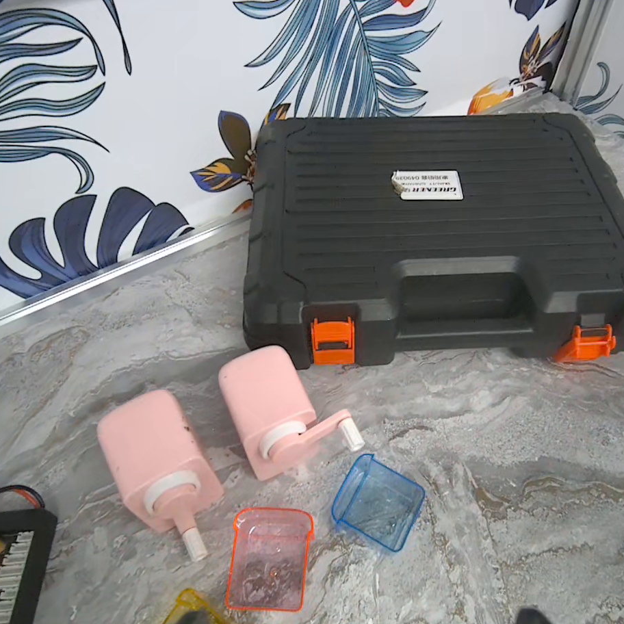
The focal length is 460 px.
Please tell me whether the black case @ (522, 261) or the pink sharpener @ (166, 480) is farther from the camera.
It would be the black case.
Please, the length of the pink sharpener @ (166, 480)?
About 11.3 cm.
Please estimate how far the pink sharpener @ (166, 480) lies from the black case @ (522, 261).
Best guess: 31.8 cm.
